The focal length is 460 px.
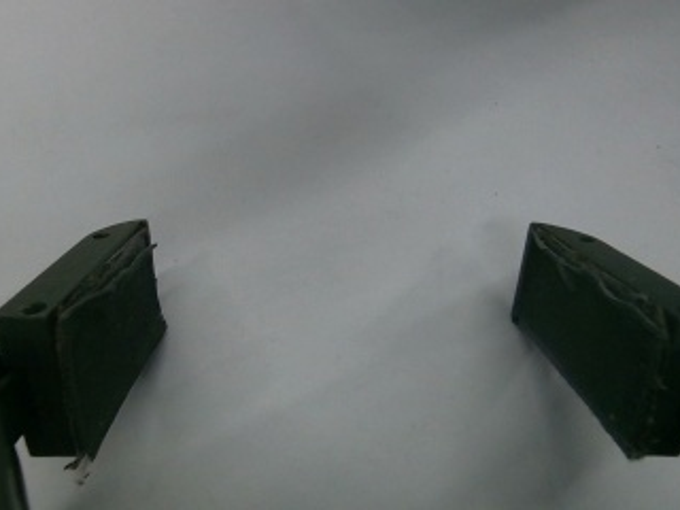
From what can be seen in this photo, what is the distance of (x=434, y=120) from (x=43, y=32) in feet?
0.394

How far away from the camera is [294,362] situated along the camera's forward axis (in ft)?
0.320

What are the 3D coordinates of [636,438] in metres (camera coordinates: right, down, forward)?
(0.043, 0.027, 0.069)

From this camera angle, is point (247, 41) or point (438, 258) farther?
point (247, 41)

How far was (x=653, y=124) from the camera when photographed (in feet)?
0.442

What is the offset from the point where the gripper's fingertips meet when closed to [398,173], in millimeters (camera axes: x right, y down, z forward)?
(13, -23, 9)

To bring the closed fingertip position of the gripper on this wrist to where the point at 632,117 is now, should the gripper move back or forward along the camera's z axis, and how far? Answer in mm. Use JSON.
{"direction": "forward", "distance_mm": 23}

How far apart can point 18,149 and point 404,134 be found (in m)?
0.103

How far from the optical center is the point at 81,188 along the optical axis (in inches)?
4.39

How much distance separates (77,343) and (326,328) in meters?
0.052

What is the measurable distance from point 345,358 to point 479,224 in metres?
0.048

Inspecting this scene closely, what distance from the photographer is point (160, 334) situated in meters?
0.097

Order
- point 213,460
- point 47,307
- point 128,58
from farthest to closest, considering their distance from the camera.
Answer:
point 128,58, point 213,460, point 47,307

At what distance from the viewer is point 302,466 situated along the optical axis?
8.9cm

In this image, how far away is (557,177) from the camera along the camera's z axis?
0.124 m

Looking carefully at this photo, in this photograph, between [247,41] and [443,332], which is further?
[247,41]

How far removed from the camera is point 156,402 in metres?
0.091

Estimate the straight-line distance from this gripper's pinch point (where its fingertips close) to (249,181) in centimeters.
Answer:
3.3

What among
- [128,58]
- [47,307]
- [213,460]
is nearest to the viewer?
[47,307]

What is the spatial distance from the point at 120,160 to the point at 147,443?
70 millimetres

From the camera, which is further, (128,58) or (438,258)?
(128,58)

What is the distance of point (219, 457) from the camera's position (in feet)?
0.289

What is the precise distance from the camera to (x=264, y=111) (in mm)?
126

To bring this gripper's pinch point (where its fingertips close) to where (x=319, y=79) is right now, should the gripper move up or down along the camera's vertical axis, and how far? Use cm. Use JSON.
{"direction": "up", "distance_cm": 5.3}

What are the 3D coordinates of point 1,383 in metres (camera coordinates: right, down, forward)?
(-0.045, 0.017, 0.058)

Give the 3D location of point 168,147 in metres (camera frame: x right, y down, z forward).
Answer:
(-0.045, -0.028, 0.119)

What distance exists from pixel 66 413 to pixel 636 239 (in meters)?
0.127
